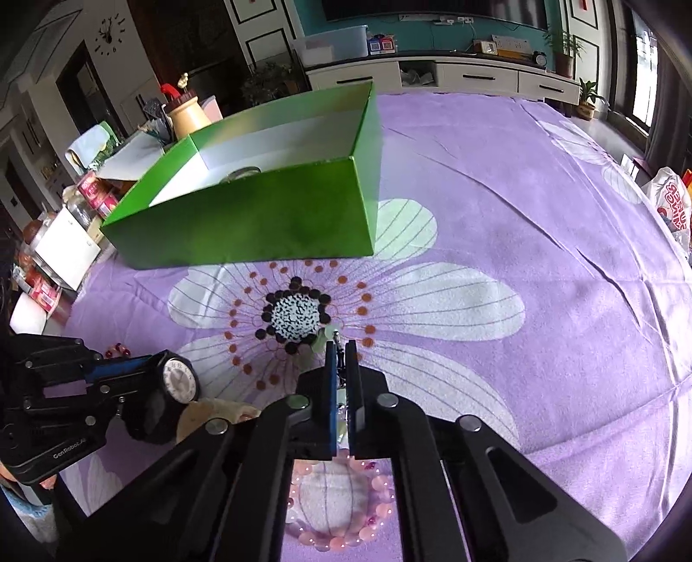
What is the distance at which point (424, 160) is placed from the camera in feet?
0.791

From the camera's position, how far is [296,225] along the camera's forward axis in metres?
0.162

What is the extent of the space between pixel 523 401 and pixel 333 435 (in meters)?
0.101

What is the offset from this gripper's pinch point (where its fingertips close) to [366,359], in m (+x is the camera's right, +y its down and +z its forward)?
(0.012, 0.005, 0.007)

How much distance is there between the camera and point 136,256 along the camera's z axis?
220 millimetres

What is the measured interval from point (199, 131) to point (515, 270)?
41.3 centimetres

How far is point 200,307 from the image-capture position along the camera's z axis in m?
0.187

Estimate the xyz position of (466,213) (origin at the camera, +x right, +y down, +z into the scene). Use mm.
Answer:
(95, -52, 185)

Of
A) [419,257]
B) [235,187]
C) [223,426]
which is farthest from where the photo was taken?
[419,257]

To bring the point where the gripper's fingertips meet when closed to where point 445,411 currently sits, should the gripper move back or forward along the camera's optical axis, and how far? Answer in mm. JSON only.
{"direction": "back", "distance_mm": 19}

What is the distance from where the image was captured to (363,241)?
0.548 feet

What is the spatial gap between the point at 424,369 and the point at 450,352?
16mm

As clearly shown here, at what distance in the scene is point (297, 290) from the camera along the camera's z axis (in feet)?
0.575

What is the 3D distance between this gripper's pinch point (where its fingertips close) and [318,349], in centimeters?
2.2

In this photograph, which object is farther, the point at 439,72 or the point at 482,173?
the point at 439,72

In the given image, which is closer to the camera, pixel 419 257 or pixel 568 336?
pixel 568 336

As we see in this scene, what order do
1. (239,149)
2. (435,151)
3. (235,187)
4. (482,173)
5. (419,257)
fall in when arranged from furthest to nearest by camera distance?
(239,149) > (435,151) > (482,173) > (419,257) > (235,187)

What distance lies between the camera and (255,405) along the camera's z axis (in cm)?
13.2

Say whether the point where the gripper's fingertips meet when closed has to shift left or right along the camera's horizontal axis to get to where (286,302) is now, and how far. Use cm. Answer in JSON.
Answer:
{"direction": "left", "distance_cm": 3.7}

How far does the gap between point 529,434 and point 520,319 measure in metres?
0.066

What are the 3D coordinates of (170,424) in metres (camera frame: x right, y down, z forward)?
(-0.102, 0.086, 0.117)

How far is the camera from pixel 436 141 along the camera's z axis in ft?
0.863

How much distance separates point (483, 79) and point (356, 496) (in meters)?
2.027

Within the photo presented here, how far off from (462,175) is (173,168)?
0.356 m

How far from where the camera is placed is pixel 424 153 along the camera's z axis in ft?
0.824

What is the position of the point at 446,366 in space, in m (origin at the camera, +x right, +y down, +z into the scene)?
(0.053, 0.044, 0.124)

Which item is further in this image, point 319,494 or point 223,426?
point 319,494
